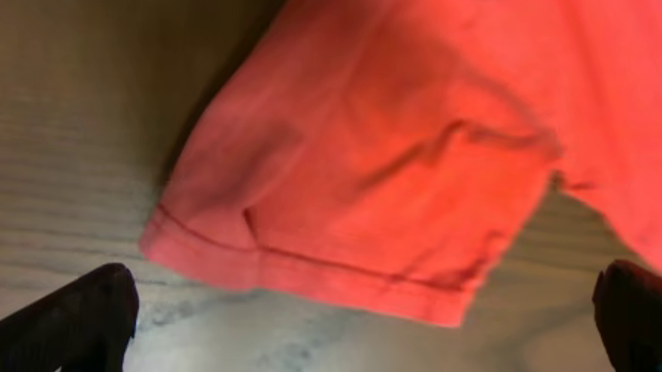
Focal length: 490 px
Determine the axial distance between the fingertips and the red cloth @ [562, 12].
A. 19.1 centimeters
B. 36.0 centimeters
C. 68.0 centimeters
A. 19.1 centimeters
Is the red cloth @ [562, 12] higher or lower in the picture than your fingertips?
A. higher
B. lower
A. higher
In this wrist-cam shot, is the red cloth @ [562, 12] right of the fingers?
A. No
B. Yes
B. Yes
